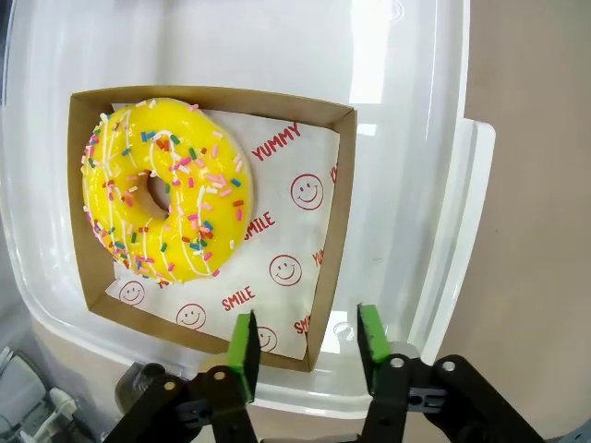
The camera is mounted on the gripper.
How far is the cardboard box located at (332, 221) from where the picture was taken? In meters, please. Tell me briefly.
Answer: From the viewpoint of this photo, the cardboard box located at (332, 221) is 0.159m away.
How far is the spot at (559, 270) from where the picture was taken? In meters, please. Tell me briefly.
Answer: From the viewpoint of this photo, the spot at (559, 270) is 0.162m away.
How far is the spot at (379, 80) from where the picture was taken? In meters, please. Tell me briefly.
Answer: From the viewpoint of this photo, the spot at (379, 80) is 0.142m away.
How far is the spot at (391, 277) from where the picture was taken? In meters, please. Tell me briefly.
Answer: From the viewpoint of this photo, the spot at (391, 277) is 0.168m away.
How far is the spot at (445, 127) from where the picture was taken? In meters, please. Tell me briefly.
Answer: From the viewpoint of this photo, the spot at (445, 127) is 0.135m away.
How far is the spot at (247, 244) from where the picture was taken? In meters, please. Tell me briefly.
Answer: From the viewpoint of this photo, the spot at (247, 244) is 0.178m away.
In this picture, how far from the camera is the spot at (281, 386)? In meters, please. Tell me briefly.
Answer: Looking through the camera, the spot at (281, 386) is about 0.190m away.
